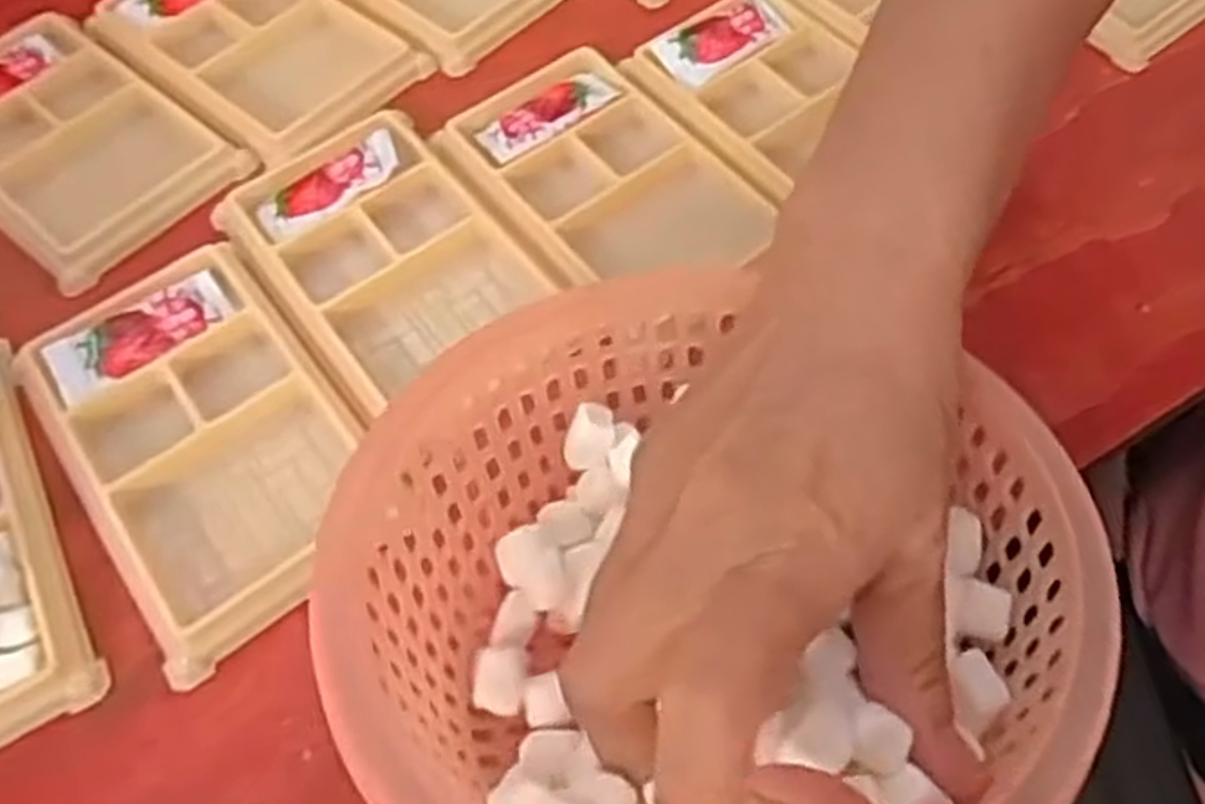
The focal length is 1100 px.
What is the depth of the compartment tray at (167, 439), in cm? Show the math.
Opposite edges: (130, 286), (291, 611)
Real span ≈ 11.4 cm
Apparent span = √((291 - 130)² + (611 - 286)²) = 363 px
Depth = focal length × real span / apparent span = 1100 × 11.4 / 363 = 34.5 cm
